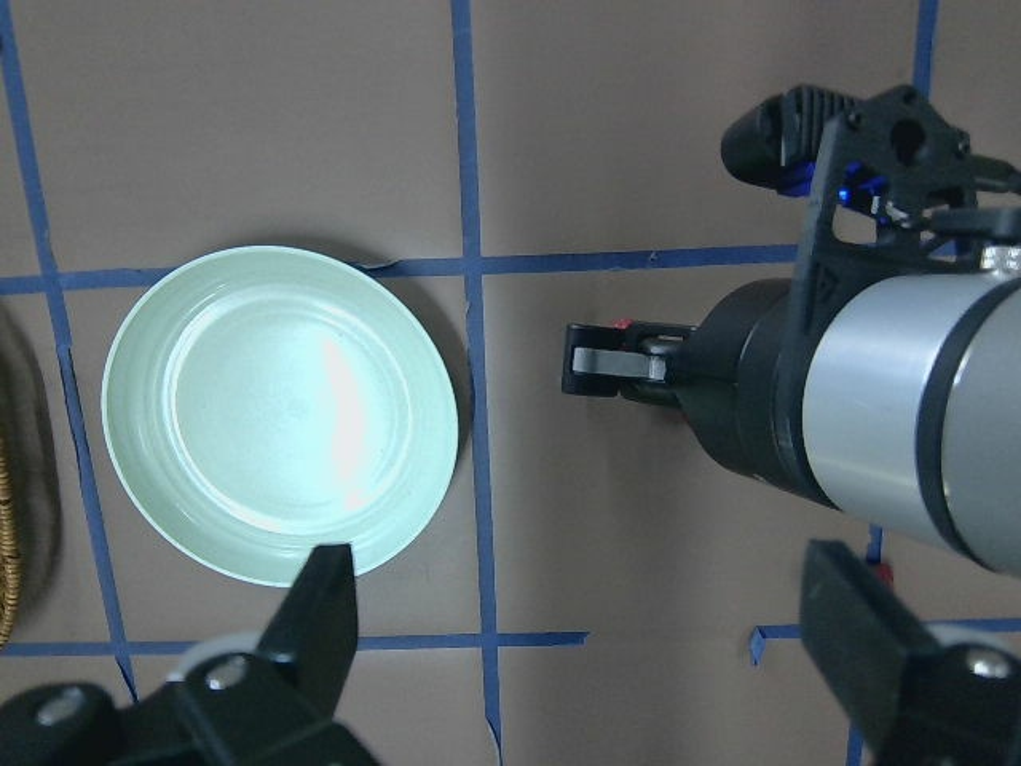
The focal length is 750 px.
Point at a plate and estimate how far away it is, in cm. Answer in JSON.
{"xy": [281, 414], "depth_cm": 43.0}
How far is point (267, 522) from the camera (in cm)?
44.4
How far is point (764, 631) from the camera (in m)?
0.47
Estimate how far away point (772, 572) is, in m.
0.46
